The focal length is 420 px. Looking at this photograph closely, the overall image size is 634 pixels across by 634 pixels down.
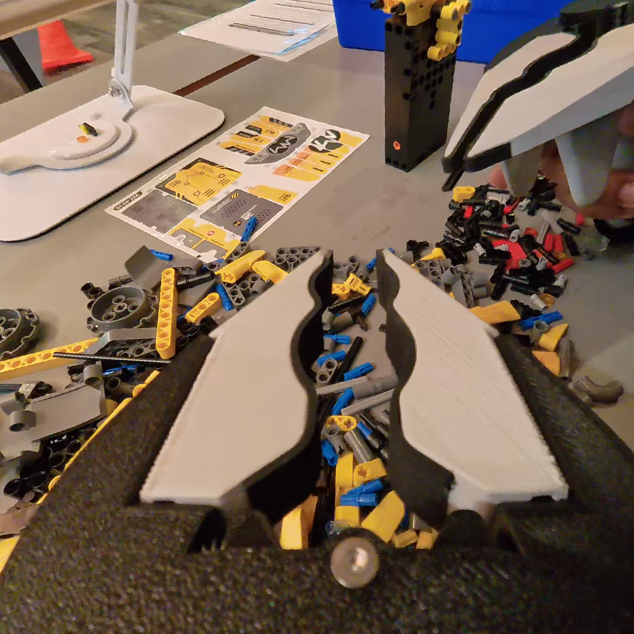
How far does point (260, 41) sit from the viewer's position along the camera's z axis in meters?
0.54

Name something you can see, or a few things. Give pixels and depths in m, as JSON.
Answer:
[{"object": "grey table", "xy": [25, 284], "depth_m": 0.302}]

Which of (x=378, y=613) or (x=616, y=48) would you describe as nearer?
(x=378, y=613)

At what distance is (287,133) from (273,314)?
332 mm

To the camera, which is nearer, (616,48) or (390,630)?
(390,630)

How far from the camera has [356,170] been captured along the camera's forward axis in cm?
33.8

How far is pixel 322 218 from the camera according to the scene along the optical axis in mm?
306

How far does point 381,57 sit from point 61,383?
46.6 centimetres

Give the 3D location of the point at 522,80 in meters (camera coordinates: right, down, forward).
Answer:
(0.081, -0.093, 0.150)

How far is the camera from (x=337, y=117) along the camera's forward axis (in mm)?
396

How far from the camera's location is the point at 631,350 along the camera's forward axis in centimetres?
20.6

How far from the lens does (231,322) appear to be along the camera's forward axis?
10.3cm

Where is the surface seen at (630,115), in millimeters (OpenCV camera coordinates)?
(123, -80, 147)

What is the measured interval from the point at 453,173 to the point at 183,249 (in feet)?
0.70

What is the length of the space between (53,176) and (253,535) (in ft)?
1.36

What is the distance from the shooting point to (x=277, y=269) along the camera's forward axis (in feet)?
0.87

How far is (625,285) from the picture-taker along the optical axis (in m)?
0.23
